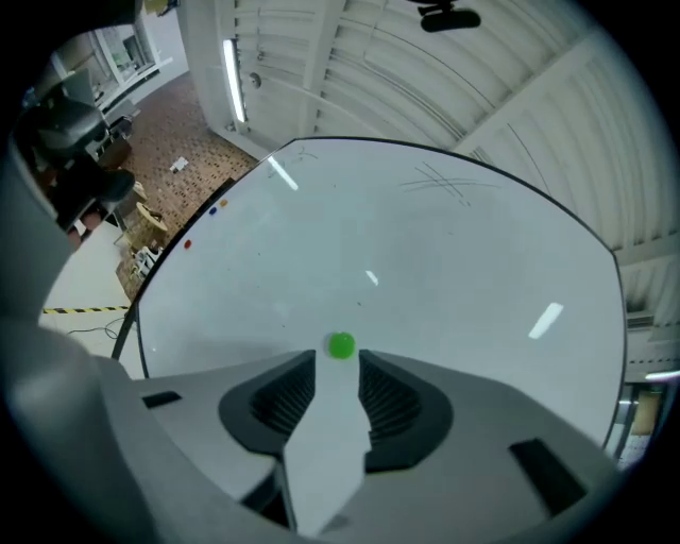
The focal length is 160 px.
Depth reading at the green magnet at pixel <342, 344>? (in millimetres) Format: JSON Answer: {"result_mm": 172}
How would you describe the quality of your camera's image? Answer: It's a wide fisheye view with dark corners, strong curving distortion and bright light reflections on the board.
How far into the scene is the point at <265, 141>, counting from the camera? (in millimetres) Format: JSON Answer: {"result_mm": 2363}
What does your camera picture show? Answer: It shows my gripper with black ribbed fingers facing a round green object on a large whiteboard in an indoor space.
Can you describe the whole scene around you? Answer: My gripper is in front of a large whiteboard with a dark frame, and a round green object sits on the board just beyond my fingertips. A few small coloured dots are near the board's left edge, and some faint dark lines are drawn near its far edge. Beyond it are a white ceiling with beams, a brick-patterned floor and some dark furniture on the left.
